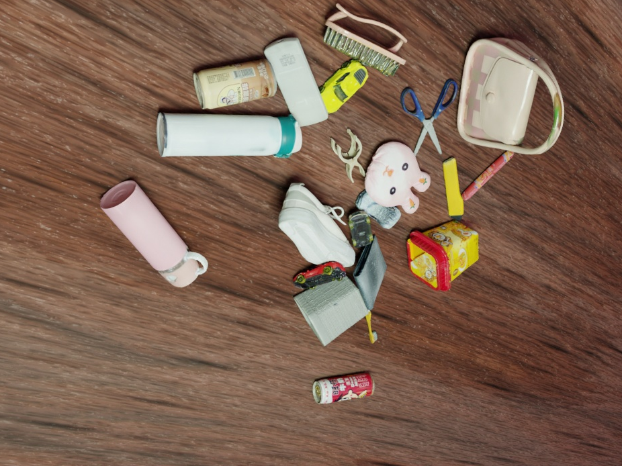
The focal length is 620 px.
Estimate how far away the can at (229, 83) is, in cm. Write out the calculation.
Edges: (195, 91), (274, 76)
Physical span parallel to the image plane ≈ 12.3 cm
Apparent span = √((274 - 195)² + (91 - 76)²) = 80 px
Depth = focal length × physical span / apparent span = 620 × 12.3 / 80 = 95.3 cm
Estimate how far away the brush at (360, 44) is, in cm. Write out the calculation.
Edges: (324, 23), (405, 61)
Physical span parallel to the image plane ≈ 14.4 cm
Apparent span = √((405 - 324)² + (61 - 23)²) = 89 px
Depth = focal length × physical span / apparent span = 620 × 14.4 / 89 = 100.3 cm
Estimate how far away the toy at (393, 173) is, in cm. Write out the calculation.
Edges: (408, 146), (378, 204)
Physical span parallel to the image plane ≈ 12.3 cm
Apparent span = √((408 - 378)² + (204 - 146)²) = 65 px
Depth = focal length × physical span / apparent span = 620 × 12.3 / 65 = 117.3 cm
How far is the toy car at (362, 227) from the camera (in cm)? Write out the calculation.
Edges: (356, 210), (364, 247)
Physical span parallel to the image plane ≈ 7.1 cm
Apparent span = √((364 - 356)² + (247 - 210)²) = 38 px
Depth = focal length × physical span / apparent span = 620 × 7.1 / 38 = 115.8 cm
